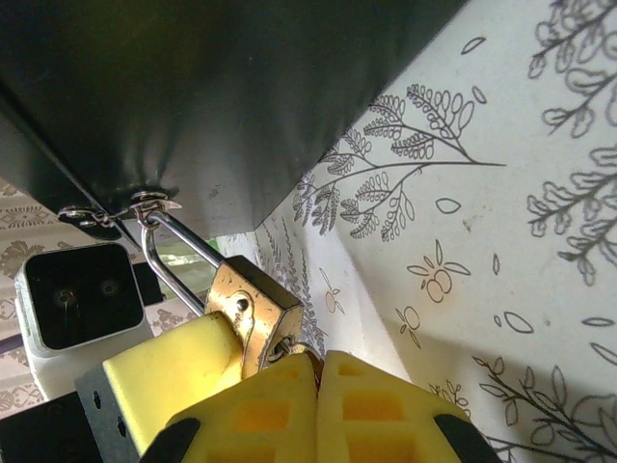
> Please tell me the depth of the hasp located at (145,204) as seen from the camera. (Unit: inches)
about 4.9 inches
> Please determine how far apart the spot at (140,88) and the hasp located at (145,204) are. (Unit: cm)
about 6.7 centimetres
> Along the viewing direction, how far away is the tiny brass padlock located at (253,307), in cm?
about 9.7 centimetres
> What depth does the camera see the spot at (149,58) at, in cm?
about 5.7 centimetres
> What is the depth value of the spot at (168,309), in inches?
about 26.0 inches
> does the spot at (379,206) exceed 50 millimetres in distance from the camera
yes
